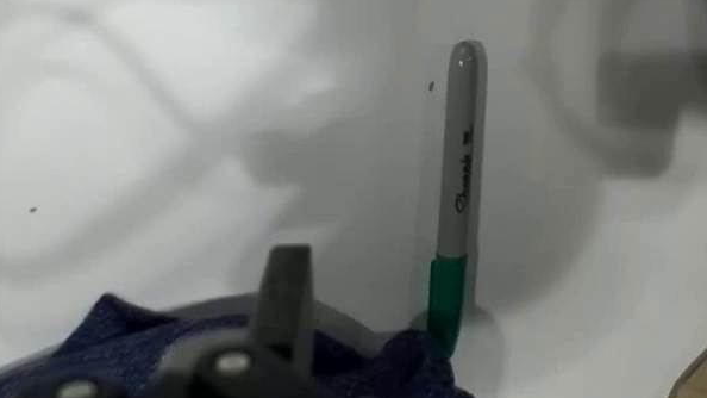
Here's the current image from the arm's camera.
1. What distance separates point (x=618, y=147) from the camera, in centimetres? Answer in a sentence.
Seen from the camera, point (x=618, y=147) lies at a depth of 34.4 cm.
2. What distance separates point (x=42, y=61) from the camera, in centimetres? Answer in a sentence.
Seen from the camera, point (x=42, y=61) lies at a depth of 31.2 cm.
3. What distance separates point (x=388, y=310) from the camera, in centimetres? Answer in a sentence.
Seen from the camera, point (x=388, y=310) lies at a depth of 37.1 cm.
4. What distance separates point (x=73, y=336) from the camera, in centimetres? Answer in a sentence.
Seen from the camera, point (x=73, y=336) lies at a depth of 35.8 cm.
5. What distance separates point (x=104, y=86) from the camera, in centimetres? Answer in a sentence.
Seen from the camera, point (x=104, y=86) lies at a depth of 31.8 cm.
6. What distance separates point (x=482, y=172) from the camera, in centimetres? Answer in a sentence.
Seen from the camera, point (x=482, y=172) lies at a depth of 34.5 cm.
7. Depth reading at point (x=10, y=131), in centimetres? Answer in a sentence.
The range from the camera to point (x=10, y=131) is 32.4 cm.
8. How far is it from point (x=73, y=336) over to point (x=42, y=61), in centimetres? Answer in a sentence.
Measured in 3D, the distance from point (x=73, y=336) to point (x=42, y=61) is 11.4 cm.
